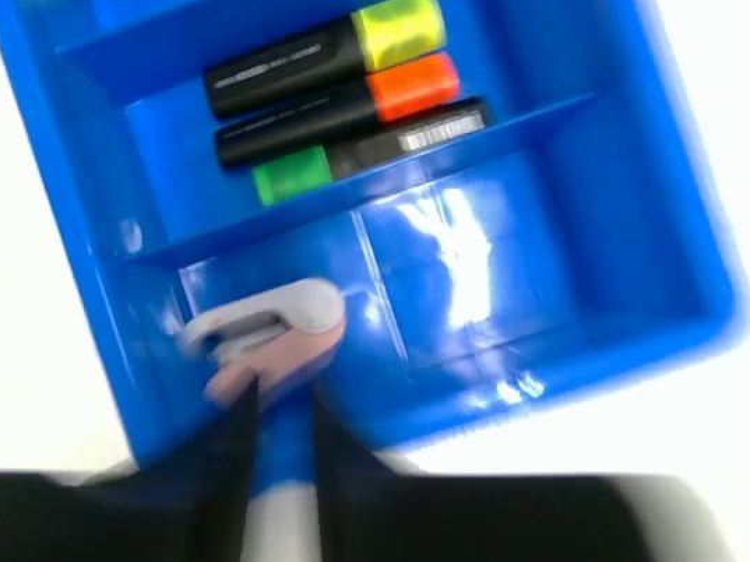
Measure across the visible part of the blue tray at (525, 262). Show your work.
True size ≈ 19.1 cm
Opposite edges: (67, 248), (655, 69)
Size in the image = √((655 - 67)² + (248 - 69)²) = 615 px
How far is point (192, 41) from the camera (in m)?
0.22
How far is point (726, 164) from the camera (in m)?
0.23
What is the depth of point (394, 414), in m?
0.18
